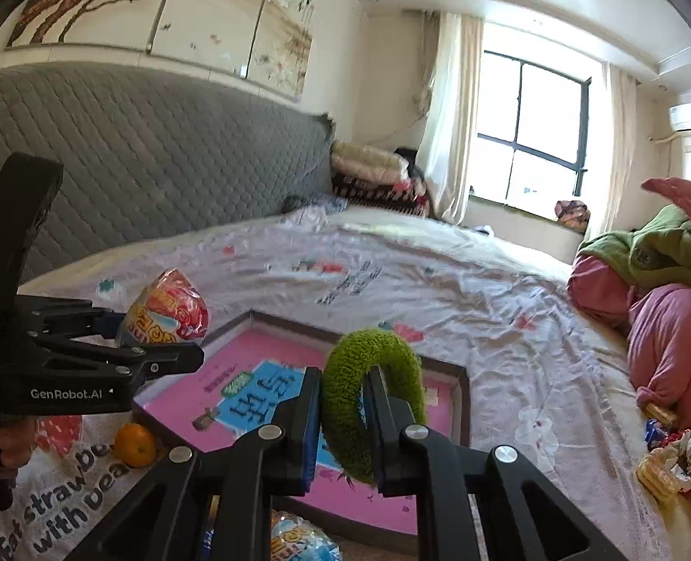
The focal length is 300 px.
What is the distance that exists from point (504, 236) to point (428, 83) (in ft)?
5.37

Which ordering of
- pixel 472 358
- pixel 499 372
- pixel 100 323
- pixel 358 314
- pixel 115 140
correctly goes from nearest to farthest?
pixel 100 323
pixel 499 372
pixel 472 358
pixel 358 314
pixel 115 140

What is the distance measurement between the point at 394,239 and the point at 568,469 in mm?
844

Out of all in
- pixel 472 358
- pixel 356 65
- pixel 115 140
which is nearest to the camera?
pixel 472 358

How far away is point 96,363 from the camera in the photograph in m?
0.09

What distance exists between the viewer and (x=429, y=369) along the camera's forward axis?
337 mm

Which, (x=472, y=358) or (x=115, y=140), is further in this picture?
(x=115, y=140)

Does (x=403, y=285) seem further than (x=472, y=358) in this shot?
Yes

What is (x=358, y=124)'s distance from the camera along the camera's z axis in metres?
2.60

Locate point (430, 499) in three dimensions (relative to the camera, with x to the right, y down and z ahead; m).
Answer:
(0.018, 0.045, 0.047)

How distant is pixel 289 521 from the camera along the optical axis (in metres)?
0.12

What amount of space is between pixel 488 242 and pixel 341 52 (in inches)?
79.13

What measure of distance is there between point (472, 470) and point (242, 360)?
1.059 feet

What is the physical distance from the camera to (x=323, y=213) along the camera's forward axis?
113.5 centimetres

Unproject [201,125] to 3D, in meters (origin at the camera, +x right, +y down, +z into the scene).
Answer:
(-0.499, -0.549, 0.833)

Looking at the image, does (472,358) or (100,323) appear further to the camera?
(472,358)

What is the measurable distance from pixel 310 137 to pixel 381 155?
0.51 metres

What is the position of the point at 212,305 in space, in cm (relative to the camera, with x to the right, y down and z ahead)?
(-21.1, 3.8, 43.2)

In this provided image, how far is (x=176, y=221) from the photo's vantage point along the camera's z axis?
2.685ft

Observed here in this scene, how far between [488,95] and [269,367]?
3705 mm

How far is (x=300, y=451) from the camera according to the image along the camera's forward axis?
66mm

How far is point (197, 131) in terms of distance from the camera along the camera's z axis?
82.7 centimetres

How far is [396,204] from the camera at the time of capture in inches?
74.11
